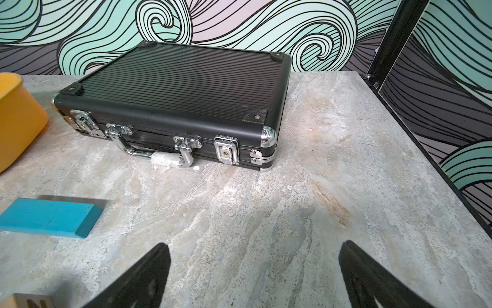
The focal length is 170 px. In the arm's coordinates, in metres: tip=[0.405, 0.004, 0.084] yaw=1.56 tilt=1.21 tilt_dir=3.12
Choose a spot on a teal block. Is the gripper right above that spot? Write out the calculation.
Teal block: at (47, 217)
Going straight down, the gripper lands at: (247, 279)
Offset right in the picture ≈ -0.200 m
Offset up in the picture ≈ 0.044 m
Picture right, in the arm's axes = (cos(yaw), sin(yaw)) = (cos(1.56), sin(1.56)) = (0.011, 1.000)
Picture up, in the arm's axes = (-sin(yaw), cos(yaw)) = (-1.000, 0.011)
Move = offset right · picture right + offset up · picture up = -0.200 · (0.011, 1.000) + 0.044 · (-1.000, 0.011) = (-0.046, -0.200) m
Target = tip + move = (0.405, 0.004) + (-0.046, -0.200) = (0.359, -0.196) m
Length of the move = √((-0.046)² + (-0.200)²) = 0.205 m
Lined up (within 0.02 m)? 0.205 ≥ 0.02, so no
